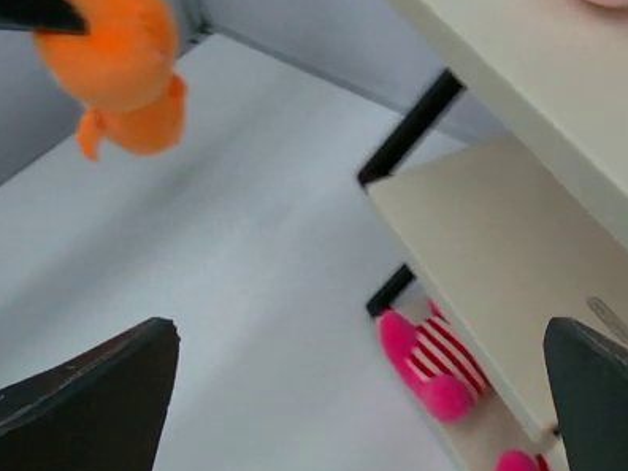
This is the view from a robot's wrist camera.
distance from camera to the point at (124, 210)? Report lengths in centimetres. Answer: 81.2
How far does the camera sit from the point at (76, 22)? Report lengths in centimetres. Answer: 47.5
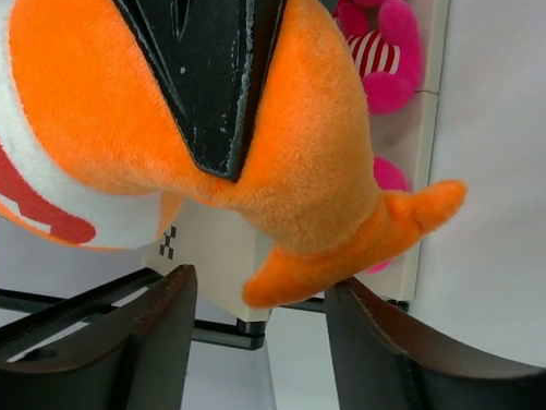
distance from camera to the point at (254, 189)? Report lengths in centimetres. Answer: 10.3
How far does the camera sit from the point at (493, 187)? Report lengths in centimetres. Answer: 42.6
